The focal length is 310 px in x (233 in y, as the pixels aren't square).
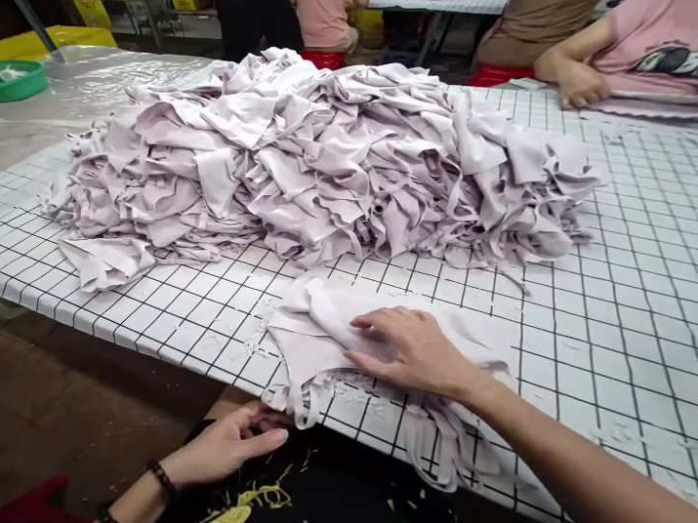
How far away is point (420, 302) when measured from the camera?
0.498 metres

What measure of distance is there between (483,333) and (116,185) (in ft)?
2.049

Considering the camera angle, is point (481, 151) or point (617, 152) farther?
point (617, 152)

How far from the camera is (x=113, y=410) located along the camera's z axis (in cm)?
90.3

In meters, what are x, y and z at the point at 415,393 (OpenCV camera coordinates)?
(0.068, 0.202, 0.414)

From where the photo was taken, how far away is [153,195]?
0.410 metres

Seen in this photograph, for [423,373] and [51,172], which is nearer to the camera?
[423,373]

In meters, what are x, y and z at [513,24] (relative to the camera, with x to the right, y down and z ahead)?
(0.753, -1.485, 1.522)

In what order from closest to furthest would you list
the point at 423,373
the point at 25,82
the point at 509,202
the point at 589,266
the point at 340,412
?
the point at 423,373 < the point at 340,412 < the point at 509,202 < the point at 589,266 < the point at 25,82

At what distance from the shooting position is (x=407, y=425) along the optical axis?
0.394 m

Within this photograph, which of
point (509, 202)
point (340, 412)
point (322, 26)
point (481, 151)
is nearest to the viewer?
point (340, 412)

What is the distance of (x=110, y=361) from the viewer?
975mm

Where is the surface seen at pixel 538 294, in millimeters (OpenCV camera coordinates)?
(266, 59, 548)

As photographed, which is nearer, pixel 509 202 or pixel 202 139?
pixel 202 139

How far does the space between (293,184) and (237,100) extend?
21.1 centimetres

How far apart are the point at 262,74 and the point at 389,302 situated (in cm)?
56.3

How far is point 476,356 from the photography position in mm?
455

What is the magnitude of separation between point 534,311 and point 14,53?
96.74 inches

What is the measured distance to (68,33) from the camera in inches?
42.17

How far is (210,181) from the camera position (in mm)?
406

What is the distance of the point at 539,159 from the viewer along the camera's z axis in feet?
1.634

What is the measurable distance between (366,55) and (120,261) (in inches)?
125.75

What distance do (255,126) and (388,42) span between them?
122.05 inches
